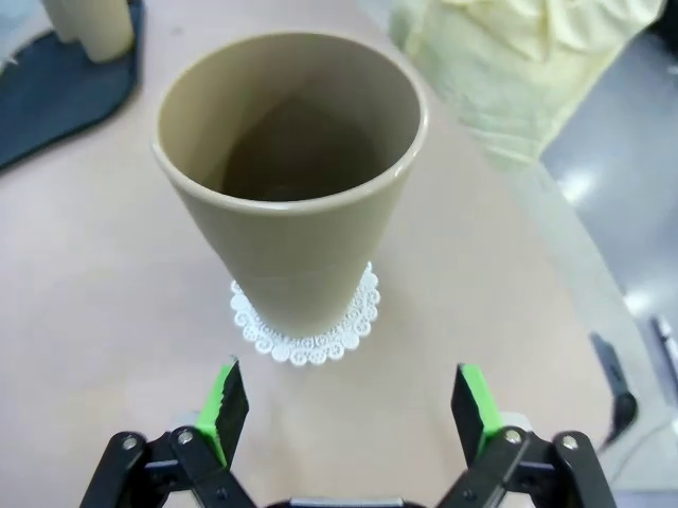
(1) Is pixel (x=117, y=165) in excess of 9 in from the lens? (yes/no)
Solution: Yes.
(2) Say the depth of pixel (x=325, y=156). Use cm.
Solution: Close to 17.9 cm.
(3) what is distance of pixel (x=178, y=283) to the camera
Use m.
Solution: About 0.248 m from the camera.
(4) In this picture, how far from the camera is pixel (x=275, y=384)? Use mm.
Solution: Somewhere near 224 mm.
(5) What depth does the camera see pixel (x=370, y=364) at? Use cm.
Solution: 23.2 cm or so.
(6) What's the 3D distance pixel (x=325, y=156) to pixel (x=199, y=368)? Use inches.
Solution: Somewhere around 5.9 in.
